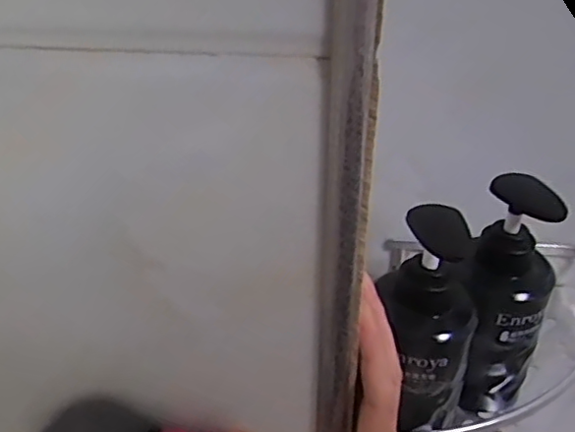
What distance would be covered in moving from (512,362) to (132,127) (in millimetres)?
326

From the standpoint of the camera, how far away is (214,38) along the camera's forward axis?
0.231m

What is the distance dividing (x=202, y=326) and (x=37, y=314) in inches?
3.25

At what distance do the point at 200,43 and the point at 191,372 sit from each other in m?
0.169

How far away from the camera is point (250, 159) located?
0.817 feet

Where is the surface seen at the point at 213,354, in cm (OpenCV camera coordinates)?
(-3.6, 6.9, 31.4)

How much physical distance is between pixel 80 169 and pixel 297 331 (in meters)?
0.123

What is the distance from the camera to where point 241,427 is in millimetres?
339

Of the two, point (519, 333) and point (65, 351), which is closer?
point (65, 351)

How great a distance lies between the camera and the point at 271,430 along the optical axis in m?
0.340

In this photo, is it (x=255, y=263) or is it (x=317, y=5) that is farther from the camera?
(x=255, y=263)

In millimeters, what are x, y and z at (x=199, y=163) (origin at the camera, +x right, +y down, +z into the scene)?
(-35, -21, 252)

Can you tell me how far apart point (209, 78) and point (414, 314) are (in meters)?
0.215

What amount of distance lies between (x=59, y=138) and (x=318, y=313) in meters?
0.135

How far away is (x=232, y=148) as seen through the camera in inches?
9.74

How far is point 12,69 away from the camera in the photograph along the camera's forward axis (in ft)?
0.789

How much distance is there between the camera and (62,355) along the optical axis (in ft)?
1.068

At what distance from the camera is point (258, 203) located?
0.260 meters

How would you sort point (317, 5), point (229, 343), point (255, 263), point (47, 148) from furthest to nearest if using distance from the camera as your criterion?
point (229, 343), point (255, 263), point (47, 148), point (317, 5)

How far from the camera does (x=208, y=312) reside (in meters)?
0.300

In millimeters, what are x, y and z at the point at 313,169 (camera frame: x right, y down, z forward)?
(10, -18, 249)

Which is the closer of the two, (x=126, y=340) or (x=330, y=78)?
(x=330, y=78)

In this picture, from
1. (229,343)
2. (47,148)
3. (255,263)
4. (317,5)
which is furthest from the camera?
(229,343)
